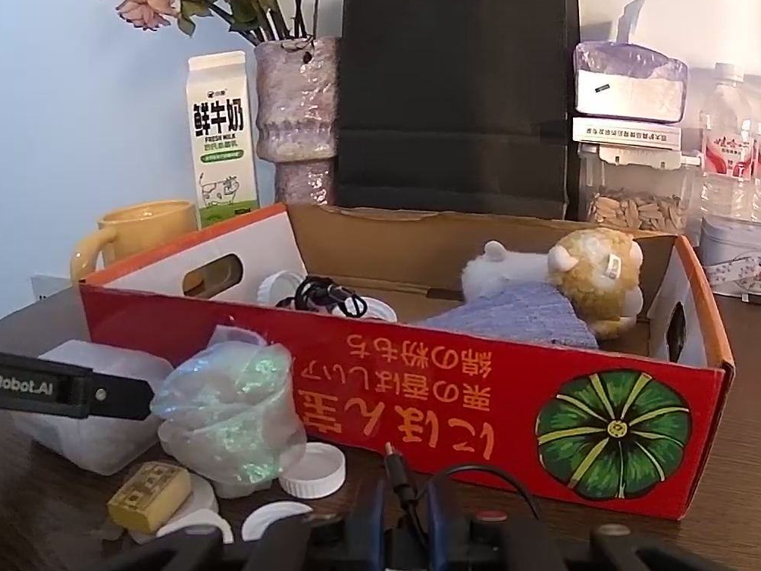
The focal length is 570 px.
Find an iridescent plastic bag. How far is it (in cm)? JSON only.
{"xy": [229, 409], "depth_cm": 20.7}
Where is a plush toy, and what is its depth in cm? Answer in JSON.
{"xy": [585, 273], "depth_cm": 29.5}
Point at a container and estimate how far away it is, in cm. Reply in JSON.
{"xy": [92, 447], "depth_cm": 22.6}
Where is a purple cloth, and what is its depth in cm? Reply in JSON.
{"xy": [517, 315], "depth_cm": 28.5}
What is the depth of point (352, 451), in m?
0.257
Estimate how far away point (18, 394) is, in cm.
16.0
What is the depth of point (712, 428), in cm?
18.7
